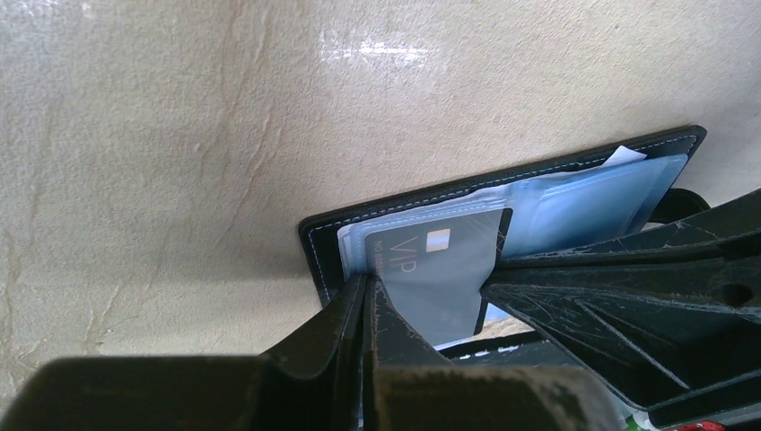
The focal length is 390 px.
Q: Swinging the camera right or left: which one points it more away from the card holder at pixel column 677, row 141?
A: left
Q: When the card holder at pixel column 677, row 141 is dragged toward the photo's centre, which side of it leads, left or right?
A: left
